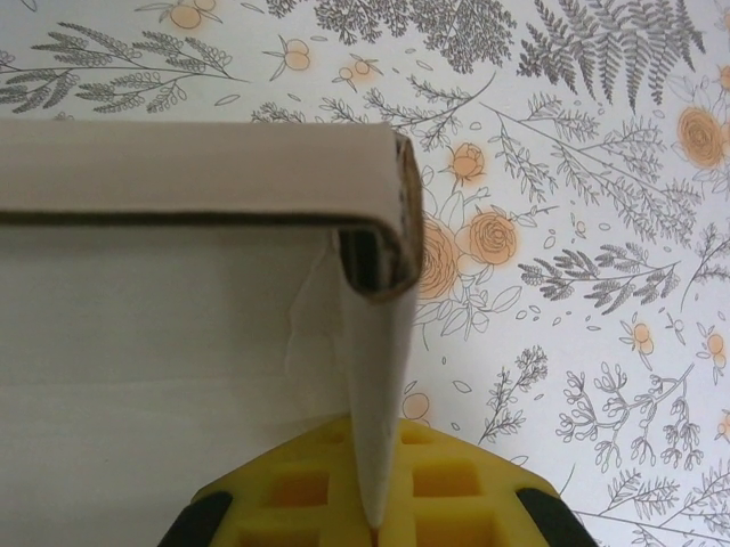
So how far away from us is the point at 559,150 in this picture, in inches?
9.4 in
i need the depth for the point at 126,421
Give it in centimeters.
15.7 cm
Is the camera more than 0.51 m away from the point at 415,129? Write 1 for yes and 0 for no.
0
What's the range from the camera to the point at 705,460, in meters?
0.244 m
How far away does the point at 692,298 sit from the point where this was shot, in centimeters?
25.8 cm
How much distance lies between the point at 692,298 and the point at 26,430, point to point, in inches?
12.9 in
